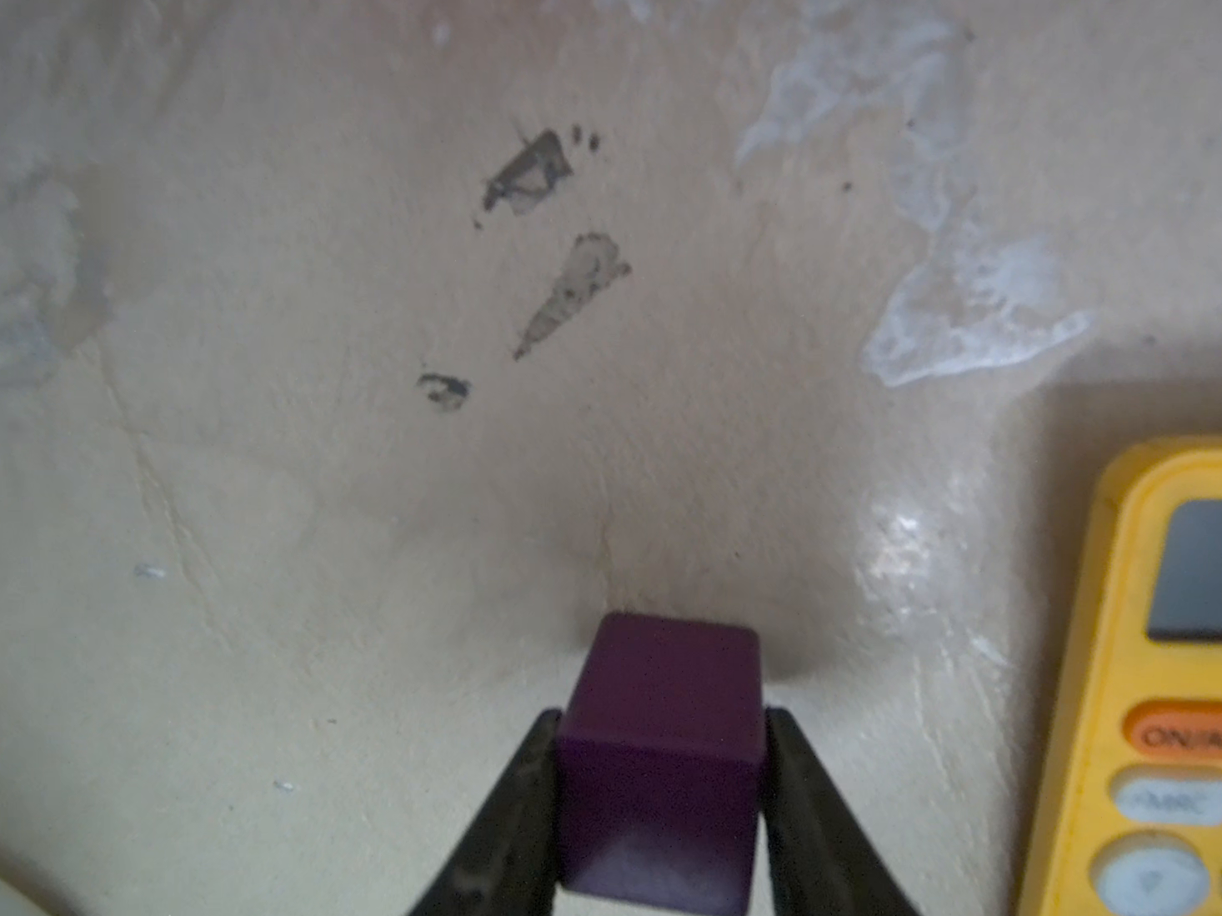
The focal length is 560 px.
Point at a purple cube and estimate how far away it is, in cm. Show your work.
Location: (660, 730)
Edges: (556, 752), (761, 775)
Size in the image = sqrt((761 - 556)^2 + (775 - 752)^2) = 206 px
Physical size ≈ 2.9 cm
Depth = focal length * physical size / size in the image = 560 * 2.9 / 206 = 7.9 cm
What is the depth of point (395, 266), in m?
0.10
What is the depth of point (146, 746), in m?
0.13
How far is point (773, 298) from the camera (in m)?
0.09
